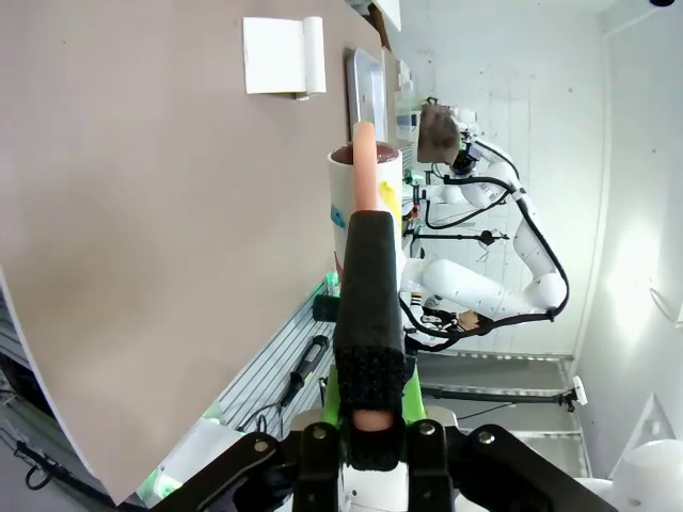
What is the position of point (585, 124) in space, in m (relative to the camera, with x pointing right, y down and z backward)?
(2.414, -1.365, -3.155)

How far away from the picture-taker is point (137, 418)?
0.296m

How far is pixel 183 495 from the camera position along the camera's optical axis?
0.074m

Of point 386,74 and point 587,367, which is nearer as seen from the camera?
point 386,74

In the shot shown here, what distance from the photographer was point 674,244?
204.3cm

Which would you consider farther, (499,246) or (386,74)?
(499,246)

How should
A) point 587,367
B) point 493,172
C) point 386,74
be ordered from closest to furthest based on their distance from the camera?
1. point 493,172
2. point 386,74
3. point 587,367

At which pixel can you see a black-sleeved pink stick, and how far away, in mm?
[368, 288], 120 mm

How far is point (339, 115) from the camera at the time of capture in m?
0.786

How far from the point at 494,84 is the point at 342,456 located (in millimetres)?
3994

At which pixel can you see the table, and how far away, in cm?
(160,212), 32.5 cm

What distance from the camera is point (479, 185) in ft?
3.914

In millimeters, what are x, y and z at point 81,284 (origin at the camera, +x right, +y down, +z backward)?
(-195, 17, -244)

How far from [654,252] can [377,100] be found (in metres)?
2.704

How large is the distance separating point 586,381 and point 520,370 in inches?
31.49

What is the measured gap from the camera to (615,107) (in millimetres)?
2897

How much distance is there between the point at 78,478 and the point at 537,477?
2.432ft

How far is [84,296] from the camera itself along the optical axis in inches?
9.74

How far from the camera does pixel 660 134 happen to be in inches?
85.22
